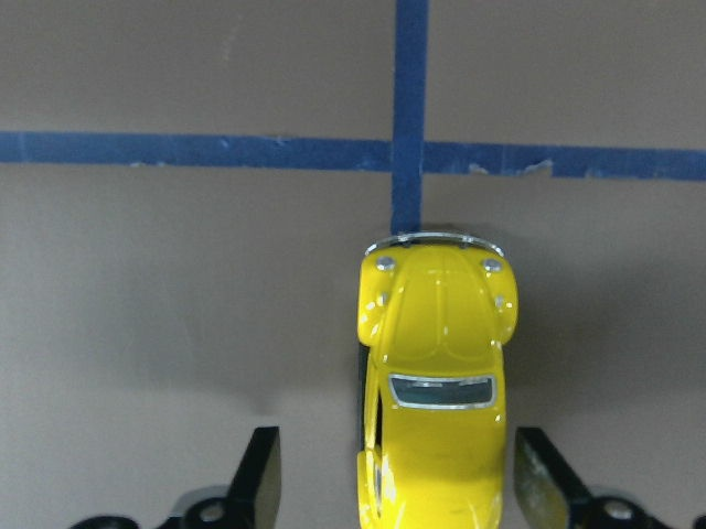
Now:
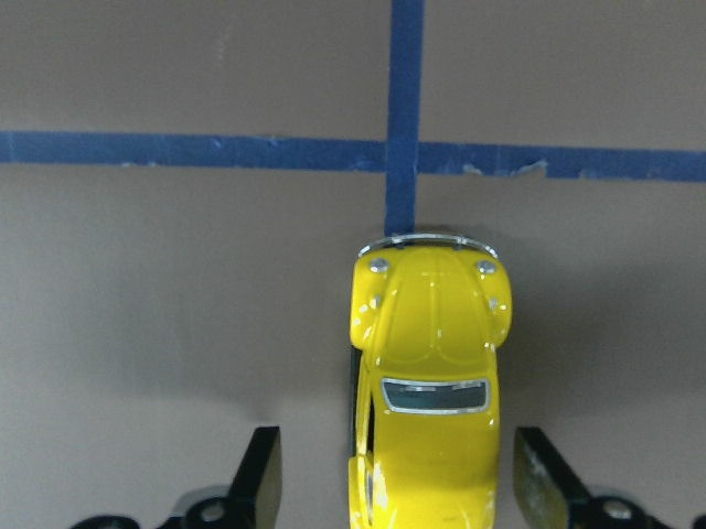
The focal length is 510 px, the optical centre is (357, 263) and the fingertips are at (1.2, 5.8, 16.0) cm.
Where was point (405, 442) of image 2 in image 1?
[412, 436]
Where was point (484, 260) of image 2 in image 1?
[490, 259]
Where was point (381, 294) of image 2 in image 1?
[388, 292]
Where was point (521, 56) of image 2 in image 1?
[526, 58]
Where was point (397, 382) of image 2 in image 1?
[404, 378]
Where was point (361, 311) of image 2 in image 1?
[368, 308]
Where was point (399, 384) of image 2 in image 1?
[407, 379]
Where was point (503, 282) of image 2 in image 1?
[509, 280]
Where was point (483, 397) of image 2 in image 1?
[490, 393]
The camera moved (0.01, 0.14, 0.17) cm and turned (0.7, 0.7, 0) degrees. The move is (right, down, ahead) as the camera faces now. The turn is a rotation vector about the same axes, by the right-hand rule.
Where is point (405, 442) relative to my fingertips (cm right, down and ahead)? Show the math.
In image 1: (412, 436)
Lens distortion: small
With the camera's turn undone = (412, 436) rotated by (-0.7, -0.7, 0) degrees = (406, 443)
Shift in x = 406 - 405 = 1 px, too small to triangulate
Estimated depth ≈ 13.8 cm
Right of the camera = (x - centre x) × depth / focal length = (405 - 357) × 13.8 / 510 = 1.3 cm
Down from the camera = (y - centre y) × depth / focal length = (442 - 263) × 13.8 / 510 = 4.8 cm
Offset = (right, down, depth) - fingertips = (1.3, 4.8, 13.8) - (1.2, 5.8, 16.0) = (0.1, -1.0, -2.2) cm
Between the fingers? maybe
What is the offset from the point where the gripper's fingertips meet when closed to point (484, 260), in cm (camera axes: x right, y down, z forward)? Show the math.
In image 1: (490, 259)
Lens distortion: small
With the camera's turn undone = (490, 259) rotated by (-0.7, -0.7, 0) degrees = (483, 265)
Shift in y = 265 - 260 = 5 px, too small to triangulate
Estimated depth ≈ 15.4 cm
Right of the camera = (x - centre x) × depth / focal length = (484 - 357) × 15.4 / 510 = 3.8 cm
Down from the camera = (y - centre y) × depth / focal length = (260 - 263) × 15.4 / 510 = -0.1 cm
Offset = (right, down, depth) - fingertips = (3.8, -0.1, 15.4) - (1.2, 5.8, 16.0) = (2.6, -5.9, -0.6) cm
Between the fingers? no
